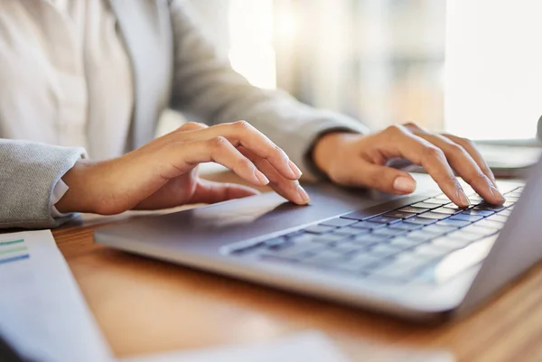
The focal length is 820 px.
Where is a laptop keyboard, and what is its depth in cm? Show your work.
Location: (396, 241)
Opposite edges: (230, 252), (501, 227)
Size in pixels = √((501 − 230)² + (252 − 227)²) = 272 px
Real size ≈ 21.0 cm
Depth = focal length × real size ÷ size in pixels = 820 × 21.0 ÷ 272 = 63.3 cm
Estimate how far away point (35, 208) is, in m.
0.811
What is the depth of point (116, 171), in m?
0.846
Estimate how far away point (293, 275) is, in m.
0.578
